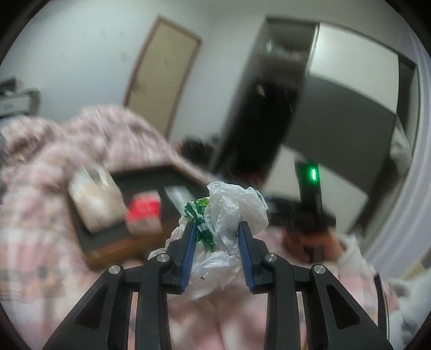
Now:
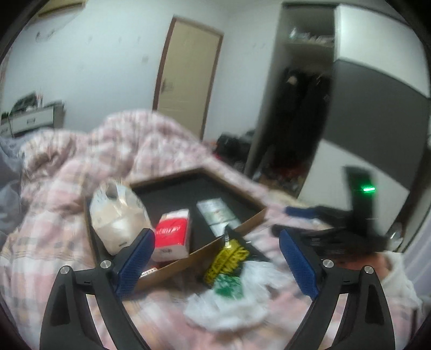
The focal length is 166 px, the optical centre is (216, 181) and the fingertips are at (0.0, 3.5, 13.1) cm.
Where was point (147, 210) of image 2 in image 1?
[122, 194]
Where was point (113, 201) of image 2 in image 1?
[96, 180]
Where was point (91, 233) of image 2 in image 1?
[70, 210]
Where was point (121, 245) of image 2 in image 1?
[99, 222]
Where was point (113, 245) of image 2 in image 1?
[91, 221]
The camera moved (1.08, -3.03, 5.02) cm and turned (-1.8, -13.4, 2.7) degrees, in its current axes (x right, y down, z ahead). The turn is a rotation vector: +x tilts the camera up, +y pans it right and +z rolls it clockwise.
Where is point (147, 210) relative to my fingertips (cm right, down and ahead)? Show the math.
Same point in image 1: (122, 194)
Lens distortion: too large to triangulate
Depth by eye ≈ 31.8 cm
Right of the camera ≈ -14.2 cm
Down from the camera ≈ 6.0 cm
From the fingertips = (right, down, depth) - fingertips = (-14.2, 6.0, 31.8) - (0.0, 3.5, 13.1) = (-14.2, 2.5, 18.7) cm
Between the fingers? no
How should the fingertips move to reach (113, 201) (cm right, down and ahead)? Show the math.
Same point in image 1: (96, 180)
Lens distortion: too large to triangulate
Depth by eye ≈ 21.9 cm
Right of the camera ≈ -15.8 cm
Down from the camera ≈ 3.0 cm
From the fingertips = (right, down, depth) - fingertips = (-15.8, 3.0, 21.9) - (0.0, 3.5, 13.1) = (-15.8, -0.5, 8.8) cm
Between the fingers? no
